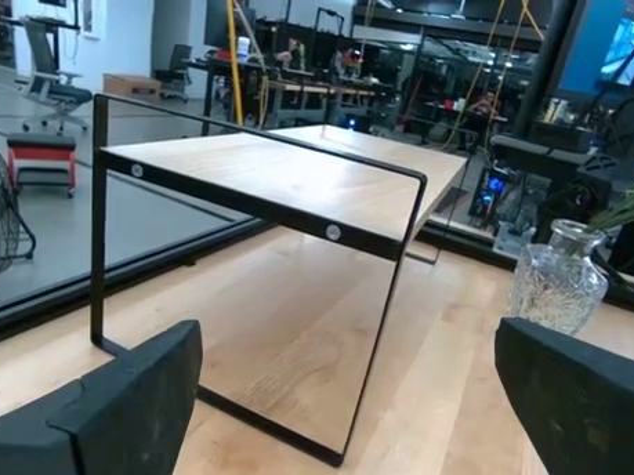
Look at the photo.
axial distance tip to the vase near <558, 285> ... 0.250 m
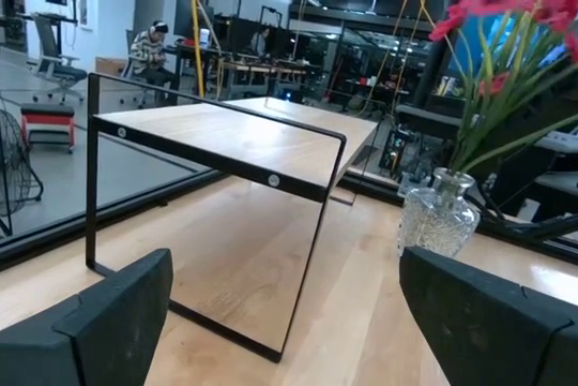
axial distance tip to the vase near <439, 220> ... 0.268 m
